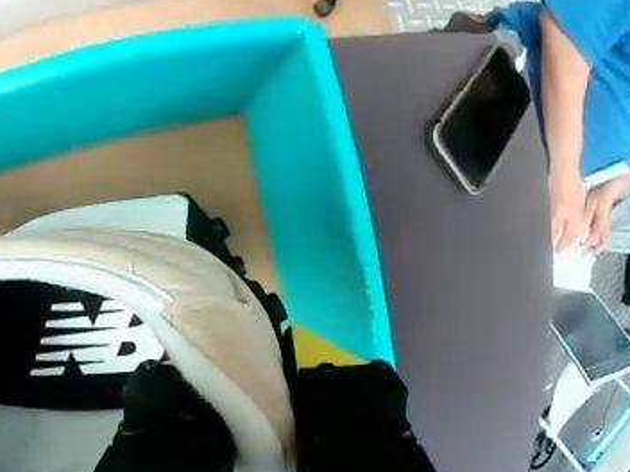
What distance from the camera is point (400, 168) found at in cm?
29.5

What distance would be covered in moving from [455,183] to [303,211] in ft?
0.633

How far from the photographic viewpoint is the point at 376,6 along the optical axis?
1.097 meters

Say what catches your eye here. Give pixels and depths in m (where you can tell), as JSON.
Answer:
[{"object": "shoe", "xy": [8, 286]}, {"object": "dark phone", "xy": [482, 117], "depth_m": 0.309}]

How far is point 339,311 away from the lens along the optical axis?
0.561ft

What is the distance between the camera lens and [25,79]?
86mm

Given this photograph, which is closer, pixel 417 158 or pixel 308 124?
pixel 308 124

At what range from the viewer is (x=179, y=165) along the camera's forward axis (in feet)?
0.757

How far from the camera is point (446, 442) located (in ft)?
1.177

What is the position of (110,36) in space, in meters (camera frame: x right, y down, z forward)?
(-0.559, -0.546, 0.820)

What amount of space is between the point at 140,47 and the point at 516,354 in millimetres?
450

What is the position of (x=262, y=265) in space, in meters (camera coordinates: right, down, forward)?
(-0.036, 0.021, 0.259)

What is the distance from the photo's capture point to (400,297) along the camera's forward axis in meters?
0.309

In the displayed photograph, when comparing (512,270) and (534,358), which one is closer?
(512,270)

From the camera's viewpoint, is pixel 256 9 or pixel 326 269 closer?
pixel 326 269

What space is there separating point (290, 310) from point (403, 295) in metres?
0.106

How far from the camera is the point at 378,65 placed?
0.917ft

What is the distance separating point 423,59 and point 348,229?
23.3 cm
